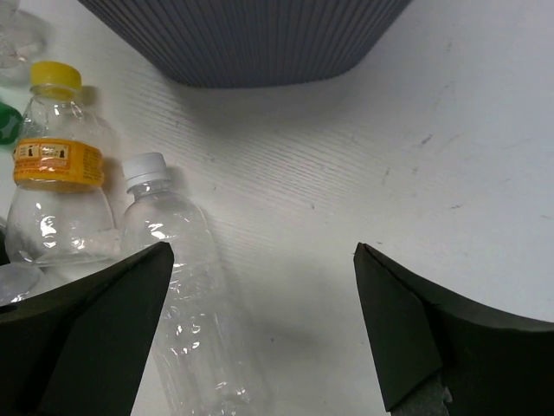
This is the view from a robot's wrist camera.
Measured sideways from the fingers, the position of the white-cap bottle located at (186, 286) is 6.9 centimeters left.
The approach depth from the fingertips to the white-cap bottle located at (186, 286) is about 4.8 centimeters.
